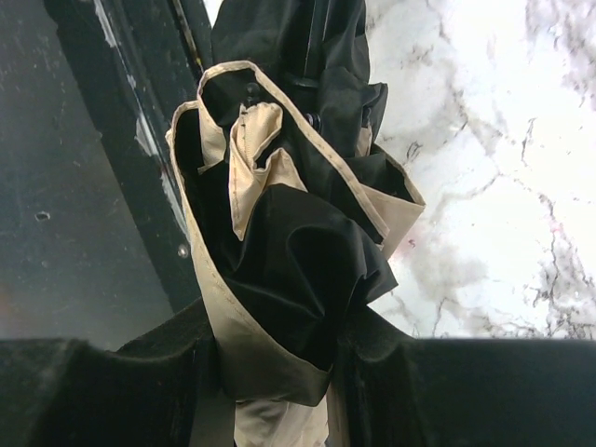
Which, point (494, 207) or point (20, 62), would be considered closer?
point (494, 207)

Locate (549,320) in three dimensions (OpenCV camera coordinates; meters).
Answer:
(0.179, 0.068, 0.259)

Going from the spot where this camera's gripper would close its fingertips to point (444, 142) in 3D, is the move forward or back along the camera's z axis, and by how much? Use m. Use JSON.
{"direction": "forward", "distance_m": 0.099}

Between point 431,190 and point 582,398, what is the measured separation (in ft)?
0.80

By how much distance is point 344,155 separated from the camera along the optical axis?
0.328 ft

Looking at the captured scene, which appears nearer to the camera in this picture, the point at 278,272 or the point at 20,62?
the point at 278,272

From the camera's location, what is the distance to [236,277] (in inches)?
3.29

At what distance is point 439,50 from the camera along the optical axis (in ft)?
0.77

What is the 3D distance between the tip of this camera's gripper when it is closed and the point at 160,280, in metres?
0.28

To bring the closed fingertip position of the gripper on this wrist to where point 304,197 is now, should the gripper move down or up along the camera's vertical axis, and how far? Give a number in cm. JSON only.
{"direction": "up", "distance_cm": 2.6}

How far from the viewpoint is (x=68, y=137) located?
1.210ft

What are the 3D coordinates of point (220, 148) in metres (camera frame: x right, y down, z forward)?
(-0.022, -0.021, 0.098)

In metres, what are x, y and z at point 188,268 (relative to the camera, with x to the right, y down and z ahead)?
(-0.111, 0.043, 0.363)

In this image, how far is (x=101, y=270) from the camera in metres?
0.41

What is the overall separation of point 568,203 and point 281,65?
222mm

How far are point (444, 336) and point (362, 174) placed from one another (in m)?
0.24

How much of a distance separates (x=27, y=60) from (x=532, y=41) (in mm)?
435

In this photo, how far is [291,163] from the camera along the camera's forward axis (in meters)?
0.09

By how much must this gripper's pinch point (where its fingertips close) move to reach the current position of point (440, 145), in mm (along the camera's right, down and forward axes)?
(102, -74, 101)

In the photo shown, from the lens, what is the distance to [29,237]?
1.438 ft

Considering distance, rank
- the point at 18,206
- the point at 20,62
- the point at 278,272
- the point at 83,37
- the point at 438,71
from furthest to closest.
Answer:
the point at 18,206
the point at 20,62
the point at 83,37
the point at 438,71
the point at 278,272

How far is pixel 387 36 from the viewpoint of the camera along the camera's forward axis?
0.791 ft

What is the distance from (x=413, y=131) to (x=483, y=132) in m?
0.04

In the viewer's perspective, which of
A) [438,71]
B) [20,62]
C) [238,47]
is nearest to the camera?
[238,47]

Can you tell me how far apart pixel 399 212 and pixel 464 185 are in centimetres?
17.2

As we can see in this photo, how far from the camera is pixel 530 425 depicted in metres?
0.03
